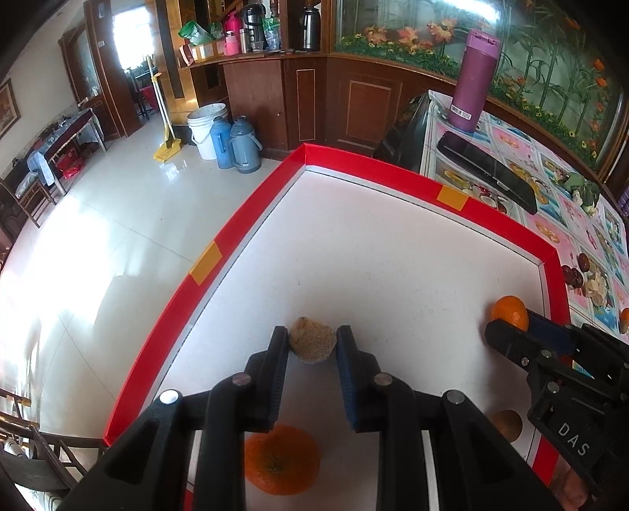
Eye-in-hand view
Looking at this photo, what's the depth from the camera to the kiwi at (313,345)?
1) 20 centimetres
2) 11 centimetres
2)
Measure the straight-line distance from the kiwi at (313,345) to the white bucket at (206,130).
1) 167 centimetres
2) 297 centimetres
1)
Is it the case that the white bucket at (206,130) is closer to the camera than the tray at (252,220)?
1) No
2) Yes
1)
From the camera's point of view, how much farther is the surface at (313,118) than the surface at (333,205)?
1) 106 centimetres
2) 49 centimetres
1)
